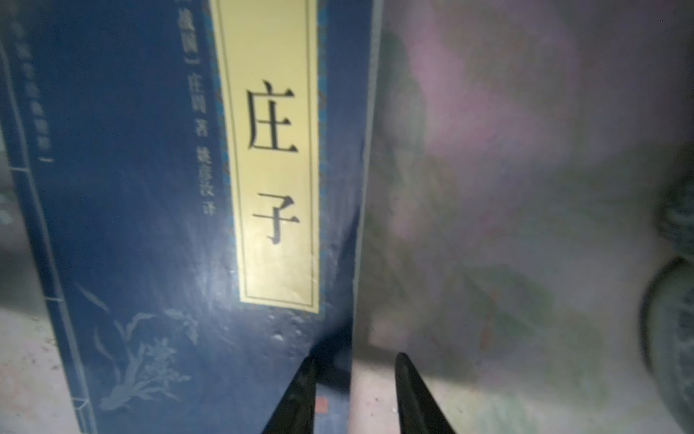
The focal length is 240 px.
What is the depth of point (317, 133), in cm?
7.2
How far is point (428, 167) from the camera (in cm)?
8.0
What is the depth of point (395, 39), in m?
0.073
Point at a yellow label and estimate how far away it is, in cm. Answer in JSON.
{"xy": [266, 32], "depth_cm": 6.5}
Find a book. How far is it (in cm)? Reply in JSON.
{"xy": [184, 113], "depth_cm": 7.3}
